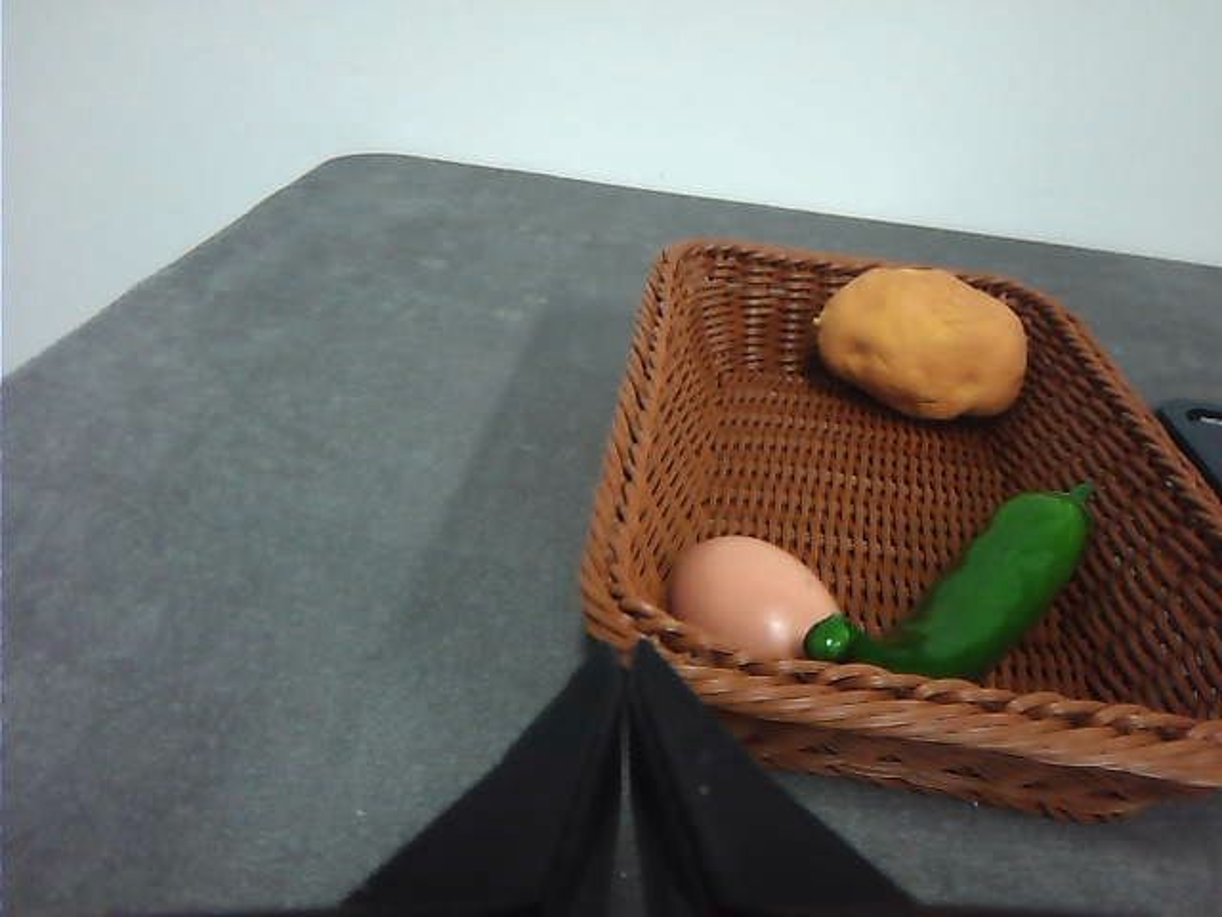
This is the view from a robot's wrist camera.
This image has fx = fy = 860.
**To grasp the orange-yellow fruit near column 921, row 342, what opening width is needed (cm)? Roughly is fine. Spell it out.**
six centimetres

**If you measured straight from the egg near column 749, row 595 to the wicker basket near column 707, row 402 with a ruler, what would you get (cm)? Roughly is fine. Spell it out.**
sixteen centimetres

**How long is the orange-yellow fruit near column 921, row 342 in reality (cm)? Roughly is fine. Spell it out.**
nine centimetres

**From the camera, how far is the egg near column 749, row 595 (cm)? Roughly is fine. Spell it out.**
twenty-four centimetres

